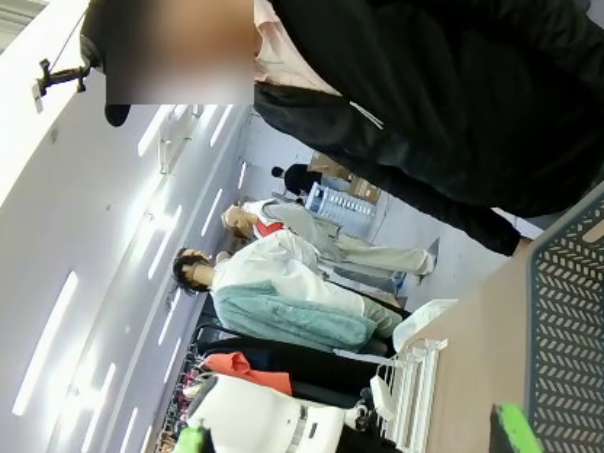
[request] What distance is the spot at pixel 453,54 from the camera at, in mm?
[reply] That's 703 mm.
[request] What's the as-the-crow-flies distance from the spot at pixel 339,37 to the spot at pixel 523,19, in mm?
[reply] Looks like 255 mm.
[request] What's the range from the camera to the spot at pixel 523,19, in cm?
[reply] About 64.3 cm.
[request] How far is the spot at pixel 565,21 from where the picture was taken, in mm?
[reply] 634 mm from the camera.
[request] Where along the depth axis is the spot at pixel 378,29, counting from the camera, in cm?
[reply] 67.7 cm from the camera.
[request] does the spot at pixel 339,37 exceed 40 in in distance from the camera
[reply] nope
